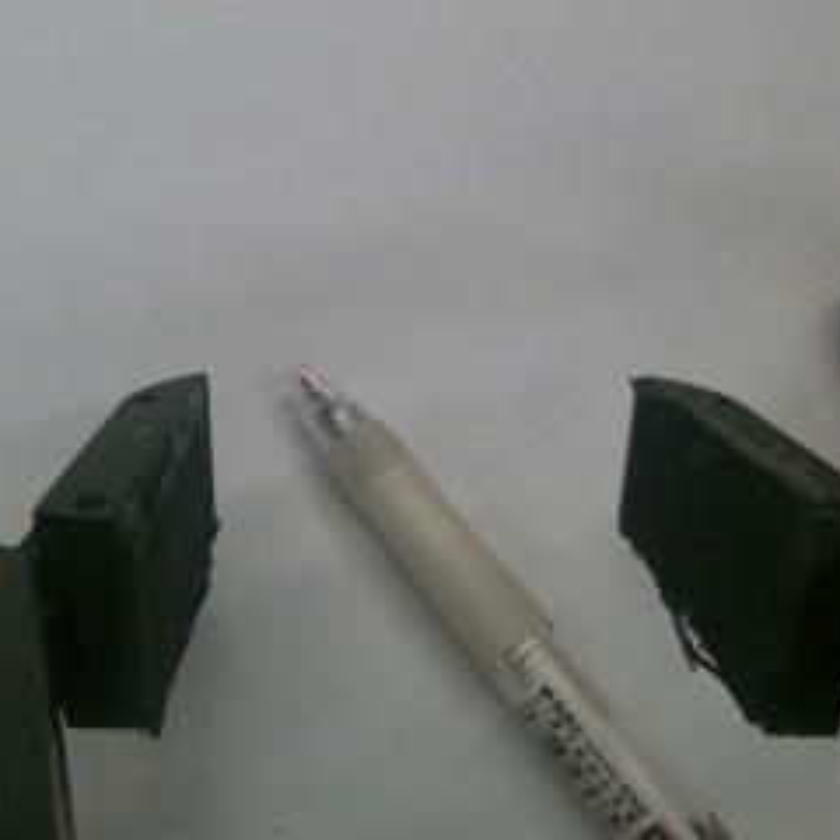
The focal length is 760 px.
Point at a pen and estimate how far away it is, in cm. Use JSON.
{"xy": [645, 806], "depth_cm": 9.3}
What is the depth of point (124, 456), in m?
0.075
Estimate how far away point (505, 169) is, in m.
0.169
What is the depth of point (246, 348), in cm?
13.3
